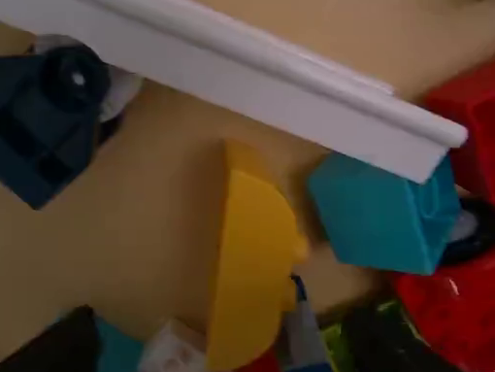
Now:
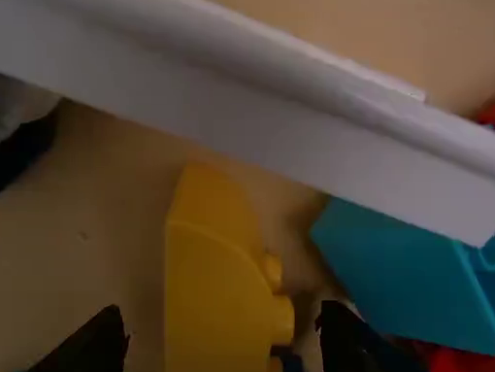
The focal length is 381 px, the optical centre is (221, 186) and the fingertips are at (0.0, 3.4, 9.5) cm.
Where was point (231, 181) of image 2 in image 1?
[251, 150]
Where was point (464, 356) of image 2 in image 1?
[420, 280]
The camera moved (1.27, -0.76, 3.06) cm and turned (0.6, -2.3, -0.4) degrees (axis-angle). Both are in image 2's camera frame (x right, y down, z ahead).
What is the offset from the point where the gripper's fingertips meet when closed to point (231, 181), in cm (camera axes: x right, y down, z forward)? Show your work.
Same point in image 1: (251, 150)
Lens distortion: small
Without the rotation = (251, 150) rotated by (-0.6, 2.3, 0.4) degrees = (267, 154)
Shift in x = 267 - 231 = 36 px
Pixels from centre = 267 - 221 = 46 px
Depth = (focal length * move right - pixels from centre * move ahead) / shift = (381 * 1.27 - 46 * 3.06) / 36 = (483.87 - 140.76) / 36 = 343.11 / 36 = 9.5 cm
Right of the camera = (x - centre x) * depth / focal length = (231 - 221) * 9.5 / 381 = 0.2 cm
Down from the camera = (y - centre y) * depth / focal length = (181 - 186) * 9.5 / 381 = -0.1 cm
Offset = (right, down, depth) - fingertips = (0.2, -0.1, 9.5) - (0.0, 3.4, 9.5) = (0.2, -3.5, 0.0) cm
Would closing now pinch that exact spot? no
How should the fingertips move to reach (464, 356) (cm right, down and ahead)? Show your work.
Same point in image 1: (420, 280)
Lens distortion: small
Without the rotation = (420, 280) rotated by (-0.6, 2.3, 0.4) degrees = (440, 288)
Shift in y = 288 - 356 = -68 px
Pixels from centre = 288 - 186 = 102 px
Depth = (focal length * move down - pixels from centre * move ahead) / shift = (381 * (-0.76) - 102 * 3.06) / (-68) = (-289.56 - 312.12) / (-68) = -601.68 / (-68) = 8.8 cm
Right of the camera = (x - centre x) * depth / focal length = (464 - 221) * 8.8 / 381 = 5.6 cm
Down from the camera = (y - centre y) * depth / focal length = (356 - 186) * 8.8 / 381 = 3.9 cm
Offset = (right, down, depth) - fingertips = (5.6, 3.9, 8.8) - (0.0, 3.4, 9.5) = (5.6, 0.5, -0.7) cm
Would closing now pinch that exact spot? no
